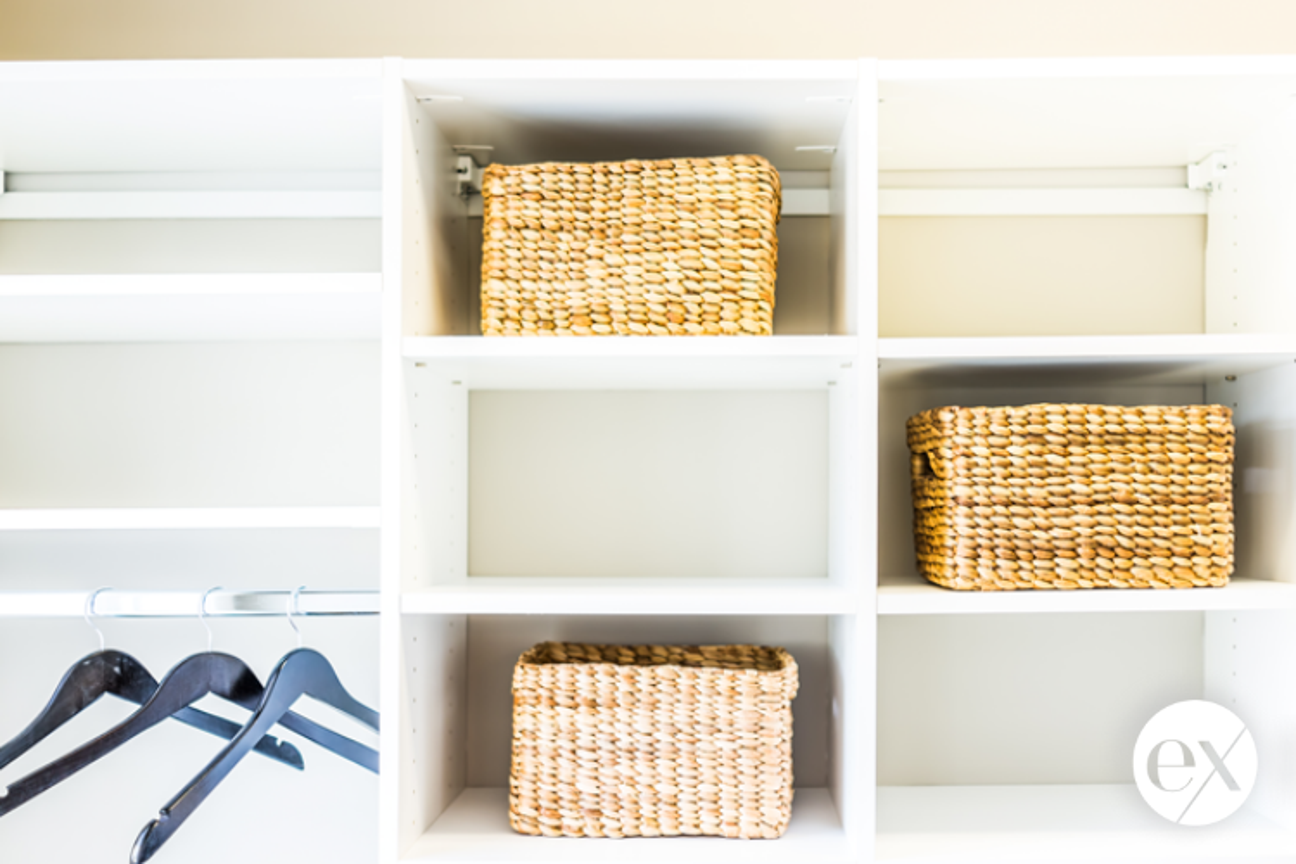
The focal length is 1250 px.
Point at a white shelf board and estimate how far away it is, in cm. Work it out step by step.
Pixel: (633, 363)
Opposite edges: (408, 360), (854, 363)
Apparent size = sqrt((854 - 408)**2 + (363 - 360)**2) = 446 px
Real size ~ 55.9 cm
Distance from the camera = focal length * real size / apparent size = 1250 * 55.9 / 446 = 156.7 cm
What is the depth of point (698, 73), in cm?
148.8
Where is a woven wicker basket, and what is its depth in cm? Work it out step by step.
Pixel: (1073, 495)
Opposite edges: (914, 495), (1229, 498)
Apparent size = sqrt((1229 - 914)**2 + (498 - 495)**2) = 315 px
Real size ~ 39.0 cm
Distance from the camera = focal length * real size / apparent size = 1250 * 39.0 / 315 = 154.8 cm
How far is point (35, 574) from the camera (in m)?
1.89
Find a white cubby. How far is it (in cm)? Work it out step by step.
Pixel: (633, 130)
Opposite edges: (405, 161), (864, 168)
Apparent size = sqrt((864 - 405)**2 + (168 - 161)**2) = 459 px
Real size ~ 59.5 cm
Distance from the camera = focal length * real size / apparent size = 1250 * 59.5 / 459 = 162.0 cm
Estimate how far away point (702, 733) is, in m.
1.58
